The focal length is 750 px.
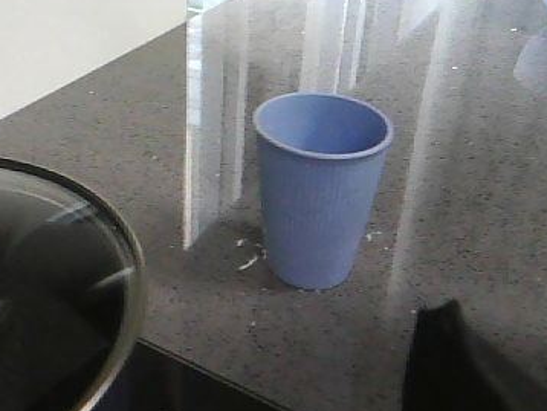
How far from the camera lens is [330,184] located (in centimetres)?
42.5

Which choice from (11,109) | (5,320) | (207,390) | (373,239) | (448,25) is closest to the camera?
(5,320)

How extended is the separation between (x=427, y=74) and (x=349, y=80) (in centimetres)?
8.7

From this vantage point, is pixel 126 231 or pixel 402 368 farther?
pixel 402 368

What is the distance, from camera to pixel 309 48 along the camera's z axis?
81.1cm

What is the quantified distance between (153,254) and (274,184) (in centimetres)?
11.0

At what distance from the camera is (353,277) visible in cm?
49.9

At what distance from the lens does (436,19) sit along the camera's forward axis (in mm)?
911

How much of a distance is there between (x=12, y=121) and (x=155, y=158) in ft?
0.425

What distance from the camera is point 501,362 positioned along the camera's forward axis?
10.0cm

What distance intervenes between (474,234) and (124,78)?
1.158 ft

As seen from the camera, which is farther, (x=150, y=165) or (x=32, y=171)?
(x=150, y=165)

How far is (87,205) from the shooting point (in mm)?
283

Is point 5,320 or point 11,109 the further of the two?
point 11,109

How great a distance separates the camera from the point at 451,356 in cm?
10.1

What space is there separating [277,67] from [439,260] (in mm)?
313

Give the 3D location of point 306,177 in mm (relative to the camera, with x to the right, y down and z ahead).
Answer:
(18, -16, 424)

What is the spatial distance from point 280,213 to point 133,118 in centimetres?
24.5

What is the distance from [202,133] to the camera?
0.638 metres

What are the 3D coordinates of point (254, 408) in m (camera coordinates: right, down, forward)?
(-0.010, 0.104, 0.401)

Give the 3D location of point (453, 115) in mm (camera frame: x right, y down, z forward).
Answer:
(165, -84, 706)

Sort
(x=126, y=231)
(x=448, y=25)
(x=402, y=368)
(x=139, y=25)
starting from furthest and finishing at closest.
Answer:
(x=448, y=25) > (x=139, y=25) > (x=402, y=368) > (x=126, y=231)

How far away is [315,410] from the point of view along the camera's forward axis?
1.341ft
